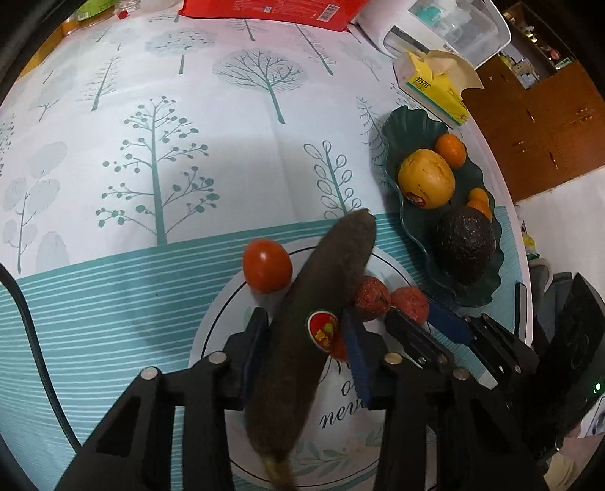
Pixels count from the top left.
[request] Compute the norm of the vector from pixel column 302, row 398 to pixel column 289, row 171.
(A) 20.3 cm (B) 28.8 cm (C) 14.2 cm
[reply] C
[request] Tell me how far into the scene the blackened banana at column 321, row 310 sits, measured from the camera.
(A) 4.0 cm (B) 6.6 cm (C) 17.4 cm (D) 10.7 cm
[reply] D
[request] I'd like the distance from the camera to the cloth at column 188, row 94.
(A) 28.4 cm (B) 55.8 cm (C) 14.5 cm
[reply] C
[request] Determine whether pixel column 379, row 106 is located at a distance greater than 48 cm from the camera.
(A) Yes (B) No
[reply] B
